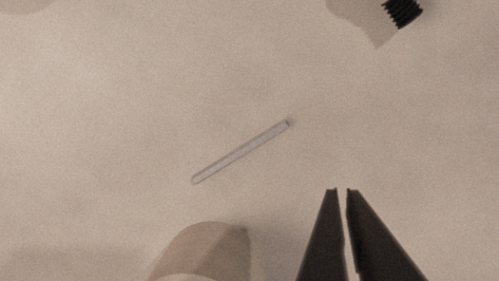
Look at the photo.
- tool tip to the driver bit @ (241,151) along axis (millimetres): 68
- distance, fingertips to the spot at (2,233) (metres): 0.19
